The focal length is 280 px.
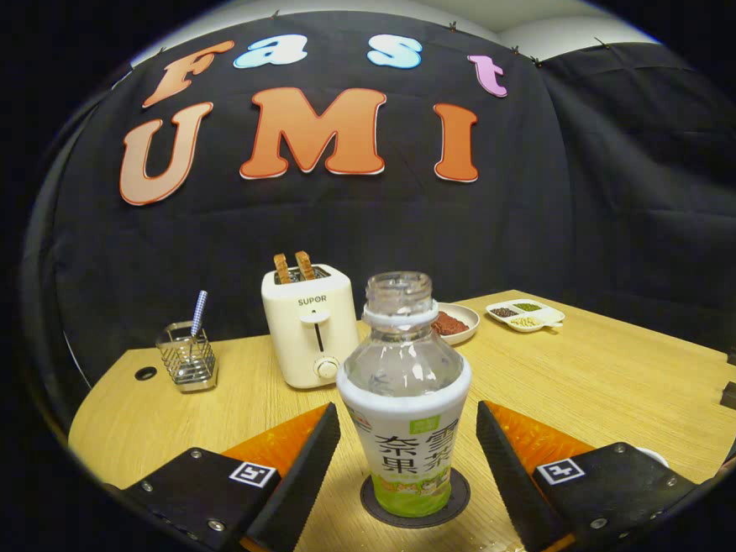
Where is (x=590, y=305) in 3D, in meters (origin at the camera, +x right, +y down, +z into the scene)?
(0.925, 0.128, 0.876)

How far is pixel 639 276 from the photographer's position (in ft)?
2.199

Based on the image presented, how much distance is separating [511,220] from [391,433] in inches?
34.77

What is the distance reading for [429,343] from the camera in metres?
0.107

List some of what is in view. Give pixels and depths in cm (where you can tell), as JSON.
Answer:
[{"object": "cream toaster", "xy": [309, 333], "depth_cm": 31.9}, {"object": "uncapped bottle", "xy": [406, 400], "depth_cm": 9.1}, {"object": "dark round coaster", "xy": [415, 523]}]

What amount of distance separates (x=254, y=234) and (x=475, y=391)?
1.779 feet

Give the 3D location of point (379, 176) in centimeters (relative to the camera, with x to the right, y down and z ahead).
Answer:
(2.1, -27.8, 63.5)

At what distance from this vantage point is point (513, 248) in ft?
2.677

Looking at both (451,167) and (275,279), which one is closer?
(275,279)

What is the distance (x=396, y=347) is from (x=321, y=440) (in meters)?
0.065

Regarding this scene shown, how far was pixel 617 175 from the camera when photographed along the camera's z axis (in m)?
0.693

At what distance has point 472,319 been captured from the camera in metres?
0.505

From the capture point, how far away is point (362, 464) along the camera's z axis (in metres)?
0.188

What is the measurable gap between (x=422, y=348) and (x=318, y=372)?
0.252 m

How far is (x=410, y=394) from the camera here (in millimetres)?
92

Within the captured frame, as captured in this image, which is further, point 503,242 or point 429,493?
point 503,242

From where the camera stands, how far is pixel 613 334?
0.371 meters

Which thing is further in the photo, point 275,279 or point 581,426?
point 275,279
